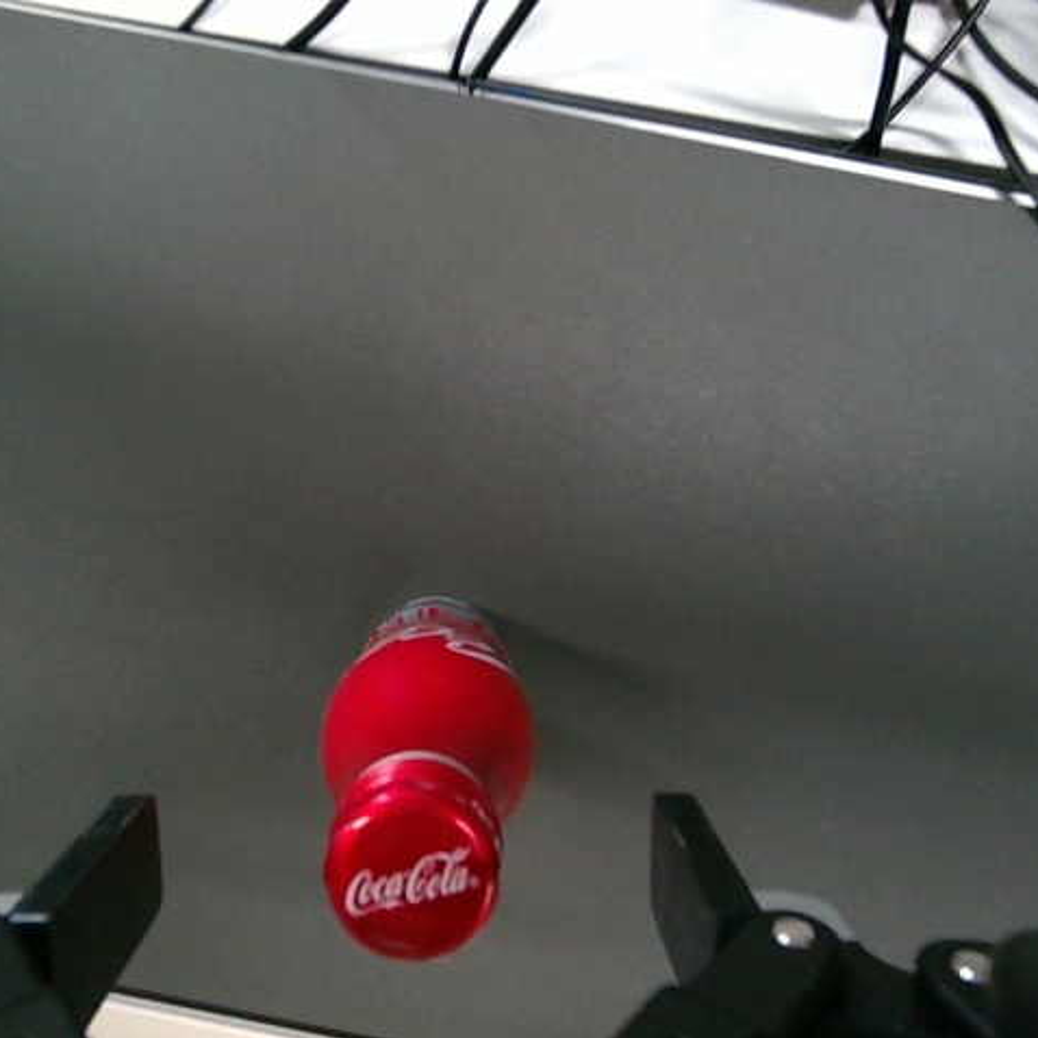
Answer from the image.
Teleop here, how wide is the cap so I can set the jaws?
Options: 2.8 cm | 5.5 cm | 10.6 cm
2.8 cm
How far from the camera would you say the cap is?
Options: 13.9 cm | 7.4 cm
13.9 cm
